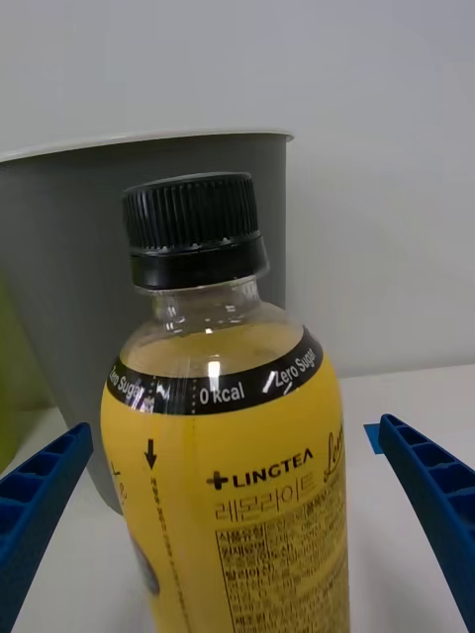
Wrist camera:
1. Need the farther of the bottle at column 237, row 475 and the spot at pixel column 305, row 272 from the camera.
The spot at pixel column 305, row 272.
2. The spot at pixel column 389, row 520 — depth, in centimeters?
23.8 cm.
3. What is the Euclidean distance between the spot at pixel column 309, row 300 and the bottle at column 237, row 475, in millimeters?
322 mm.
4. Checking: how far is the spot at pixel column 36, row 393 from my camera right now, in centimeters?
42.3 cm.
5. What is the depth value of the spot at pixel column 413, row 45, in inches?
12.0 in.
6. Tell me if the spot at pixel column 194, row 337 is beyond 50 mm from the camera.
Yes.
